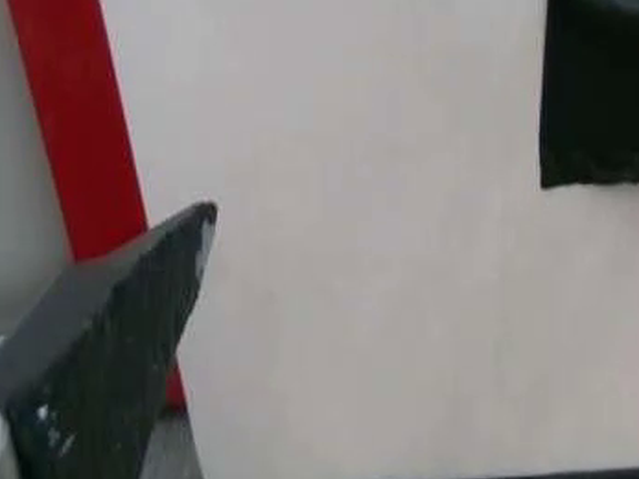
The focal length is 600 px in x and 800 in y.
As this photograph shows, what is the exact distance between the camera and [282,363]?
2.089 feet

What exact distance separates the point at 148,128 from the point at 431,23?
26.1cm

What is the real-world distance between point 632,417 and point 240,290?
433mm

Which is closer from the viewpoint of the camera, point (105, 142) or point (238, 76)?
point (238, 76)

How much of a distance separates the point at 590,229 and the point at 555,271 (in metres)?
0.046

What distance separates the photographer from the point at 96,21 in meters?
0.663

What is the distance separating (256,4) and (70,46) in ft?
0.919

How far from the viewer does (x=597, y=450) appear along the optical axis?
63.9 centimetres

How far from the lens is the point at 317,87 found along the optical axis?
52.3cm

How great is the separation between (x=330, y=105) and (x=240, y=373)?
24.5cm

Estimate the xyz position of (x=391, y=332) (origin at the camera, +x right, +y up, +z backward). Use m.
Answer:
(0.075, -0.071, -0.609)

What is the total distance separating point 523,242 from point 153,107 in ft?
1.155

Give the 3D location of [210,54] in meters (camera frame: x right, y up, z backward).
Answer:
(-0.091, 0.118, -0.523)

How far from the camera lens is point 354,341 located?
2.025 ft

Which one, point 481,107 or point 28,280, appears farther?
point 28,280

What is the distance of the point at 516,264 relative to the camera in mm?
564

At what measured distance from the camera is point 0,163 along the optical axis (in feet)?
2.616

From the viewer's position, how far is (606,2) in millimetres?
427

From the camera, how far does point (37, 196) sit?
0.830 m

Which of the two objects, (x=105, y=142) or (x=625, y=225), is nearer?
(x=625, y=225)

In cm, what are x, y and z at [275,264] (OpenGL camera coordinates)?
(-4.1, -1.8, -59.4)
